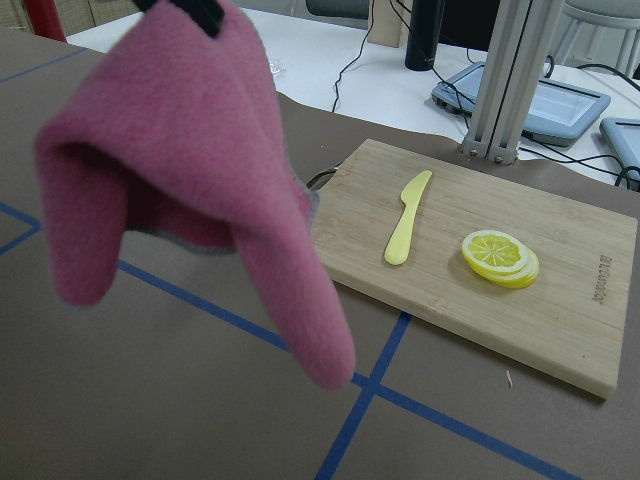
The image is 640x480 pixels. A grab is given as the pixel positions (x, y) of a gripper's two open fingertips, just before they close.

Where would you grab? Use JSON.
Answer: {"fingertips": [[450, 249], [547, 282]]}

